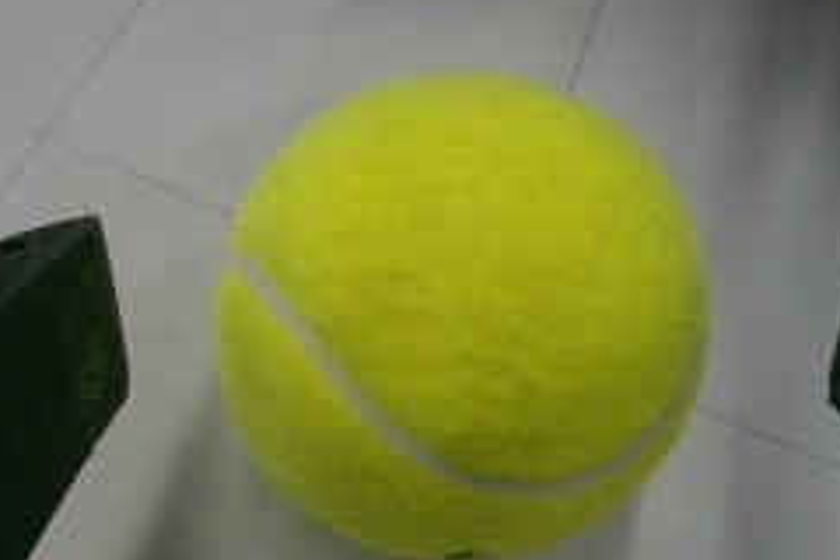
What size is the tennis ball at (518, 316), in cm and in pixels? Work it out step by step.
Actual span ≈ 6.0 cm
Opposite edges: (215, 316), (705, 316)
Span in the image = 705 − 215 = 490 px
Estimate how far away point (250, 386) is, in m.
0.091
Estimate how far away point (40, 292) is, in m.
0.071
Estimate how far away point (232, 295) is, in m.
0.093
